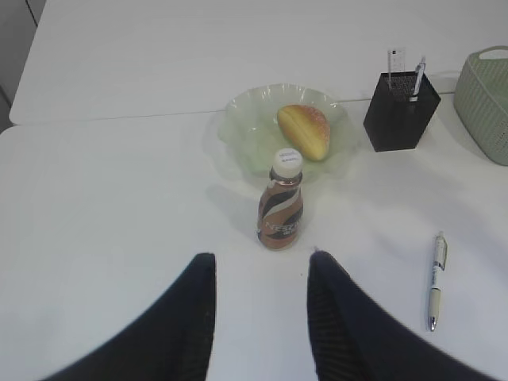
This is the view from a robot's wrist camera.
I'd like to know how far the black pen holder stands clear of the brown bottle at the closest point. 22.8 centimetres
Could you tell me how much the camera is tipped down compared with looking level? 53°
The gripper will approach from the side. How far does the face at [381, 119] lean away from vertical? 0°
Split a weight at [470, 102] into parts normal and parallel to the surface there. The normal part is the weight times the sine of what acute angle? 5°
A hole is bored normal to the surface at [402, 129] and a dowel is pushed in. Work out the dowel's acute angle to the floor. 0°
